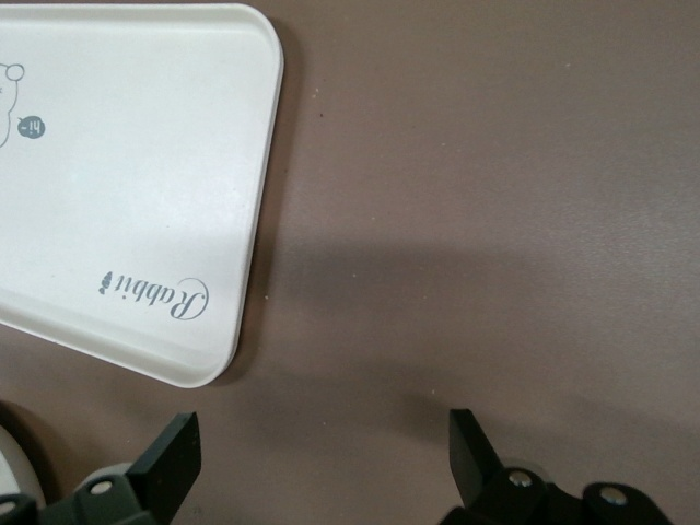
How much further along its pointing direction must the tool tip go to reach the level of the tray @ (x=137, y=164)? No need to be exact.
0.12 meters.
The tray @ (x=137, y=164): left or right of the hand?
Left.
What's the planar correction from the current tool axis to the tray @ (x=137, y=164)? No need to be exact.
0.13 meters to the left, then 0.11 meters up.
